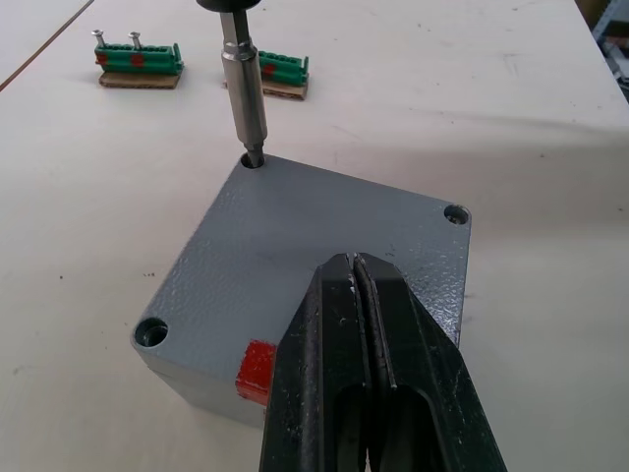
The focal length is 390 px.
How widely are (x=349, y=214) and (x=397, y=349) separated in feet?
0.198

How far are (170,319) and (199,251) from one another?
0.80 inches

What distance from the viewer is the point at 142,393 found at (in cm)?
13.5

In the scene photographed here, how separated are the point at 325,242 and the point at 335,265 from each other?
1.9 cm

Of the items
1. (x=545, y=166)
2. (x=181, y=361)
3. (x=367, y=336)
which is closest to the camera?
(x=367, y=336)

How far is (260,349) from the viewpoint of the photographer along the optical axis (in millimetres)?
92

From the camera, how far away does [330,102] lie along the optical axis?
0.785 feet

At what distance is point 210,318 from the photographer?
9.7 cm

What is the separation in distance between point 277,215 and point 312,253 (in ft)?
0.054

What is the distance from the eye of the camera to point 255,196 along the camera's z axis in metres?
0.120

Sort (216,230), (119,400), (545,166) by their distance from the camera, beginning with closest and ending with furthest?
(216,230) < (119,400) < (545,166)

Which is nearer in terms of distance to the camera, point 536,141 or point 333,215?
point 333,215

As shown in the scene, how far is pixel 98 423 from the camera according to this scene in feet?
0.423

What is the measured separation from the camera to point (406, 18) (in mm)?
313

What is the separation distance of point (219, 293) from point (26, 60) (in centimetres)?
24.5

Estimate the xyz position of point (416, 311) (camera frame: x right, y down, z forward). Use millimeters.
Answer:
(19, 14, 71)

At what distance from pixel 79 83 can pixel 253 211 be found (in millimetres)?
190

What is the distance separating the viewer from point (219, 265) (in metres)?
0.106

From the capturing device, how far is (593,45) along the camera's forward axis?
31.2 centimetres

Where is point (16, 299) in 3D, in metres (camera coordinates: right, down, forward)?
(-0.119, 0.026, 0.153)

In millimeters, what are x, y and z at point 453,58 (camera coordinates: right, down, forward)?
(102, -129, 282)

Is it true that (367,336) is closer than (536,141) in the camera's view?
Yes

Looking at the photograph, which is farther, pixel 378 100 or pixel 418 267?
pixel 378 100
